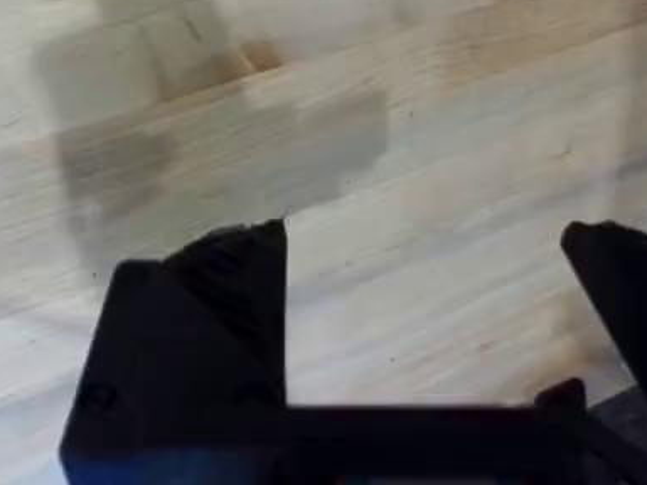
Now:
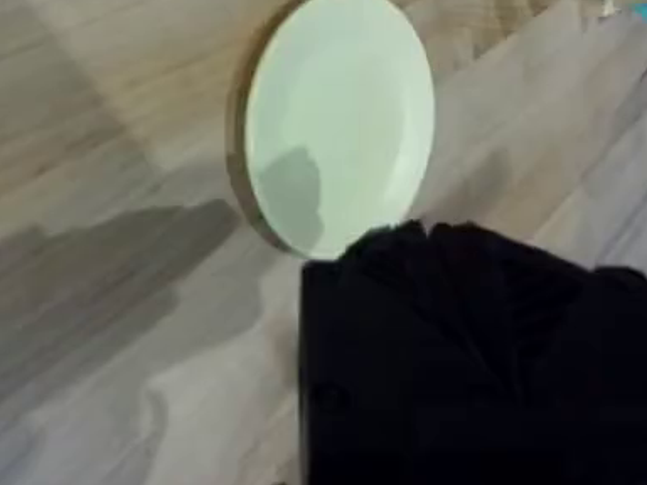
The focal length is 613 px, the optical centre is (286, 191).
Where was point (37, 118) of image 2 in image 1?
out of view
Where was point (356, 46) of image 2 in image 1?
out of view
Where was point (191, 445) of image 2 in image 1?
out of view
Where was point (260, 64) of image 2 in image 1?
out of view
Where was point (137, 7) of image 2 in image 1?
out of view
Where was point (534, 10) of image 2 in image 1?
out of view
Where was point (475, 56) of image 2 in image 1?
out of view
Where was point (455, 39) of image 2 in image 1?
out of view
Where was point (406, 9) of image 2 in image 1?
out of view
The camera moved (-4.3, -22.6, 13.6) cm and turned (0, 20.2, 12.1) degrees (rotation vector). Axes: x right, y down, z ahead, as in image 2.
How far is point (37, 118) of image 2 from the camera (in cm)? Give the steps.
In image 1: out of view, so can't triangulate
Estimated depth ~ 18.3 cm
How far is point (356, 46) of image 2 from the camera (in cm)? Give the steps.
In image 1: out of view, so can't triangulate
Estimated depth ~ 26.2 cm
